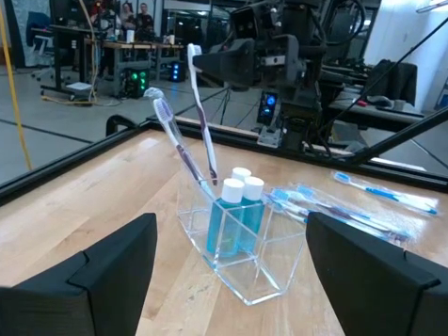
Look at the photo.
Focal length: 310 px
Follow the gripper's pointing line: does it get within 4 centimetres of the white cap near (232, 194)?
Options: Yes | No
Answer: No
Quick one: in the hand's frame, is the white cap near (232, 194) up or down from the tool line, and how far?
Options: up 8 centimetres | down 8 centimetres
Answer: down 8 centimetres
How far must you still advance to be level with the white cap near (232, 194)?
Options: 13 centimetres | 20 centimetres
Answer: 20 centimetres
